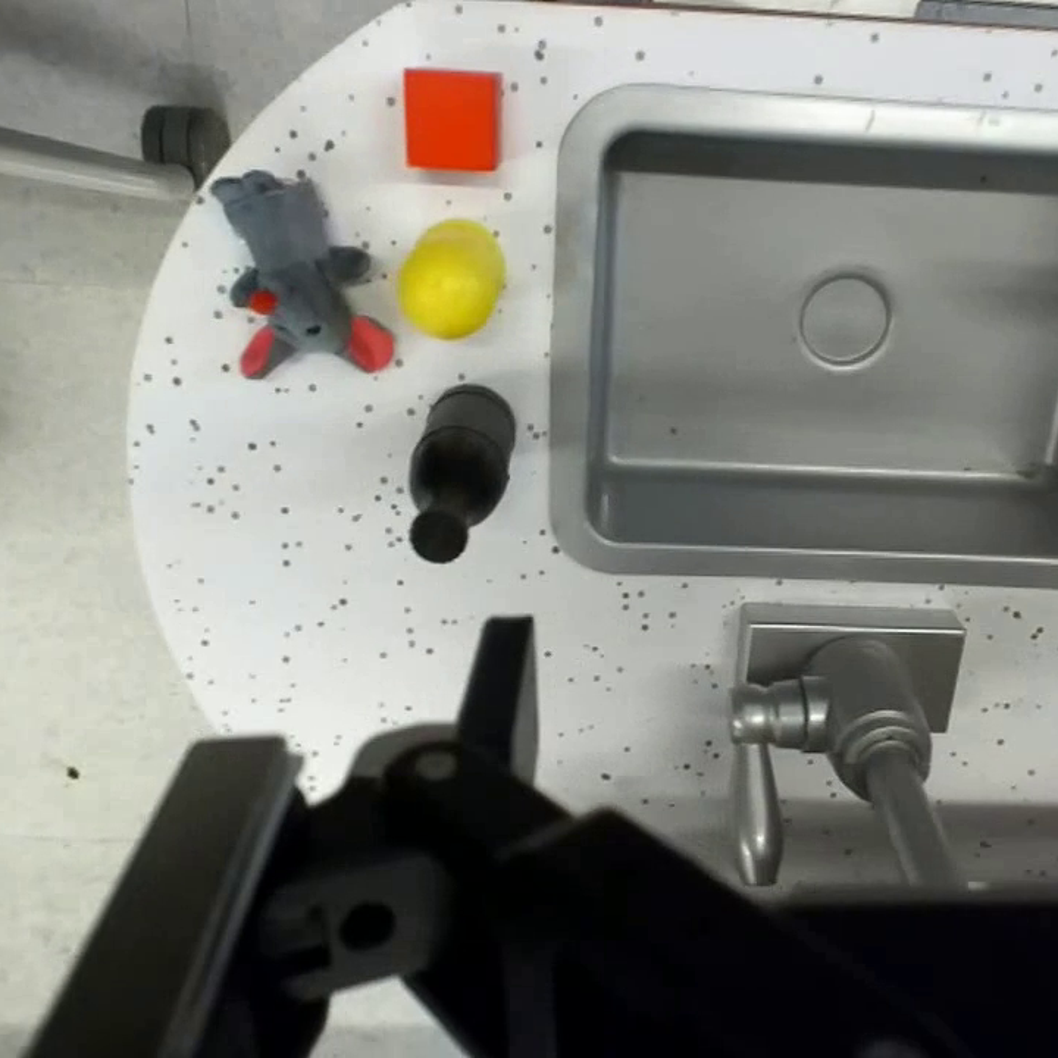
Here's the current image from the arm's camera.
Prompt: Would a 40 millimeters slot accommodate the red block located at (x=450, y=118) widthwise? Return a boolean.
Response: True

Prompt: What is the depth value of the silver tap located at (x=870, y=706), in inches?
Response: Approximately 15.5 inches.

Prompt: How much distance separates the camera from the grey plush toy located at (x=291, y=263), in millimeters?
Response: Approximately 358 millimeters.

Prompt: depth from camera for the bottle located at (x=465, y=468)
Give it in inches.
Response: Approximately 13.3 inches.

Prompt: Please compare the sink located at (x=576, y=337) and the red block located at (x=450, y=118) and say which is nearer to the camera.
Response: The red block.

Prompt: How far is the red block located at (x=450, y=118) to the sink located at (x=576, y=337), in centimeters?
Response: Approximately 8.9 centimeters.

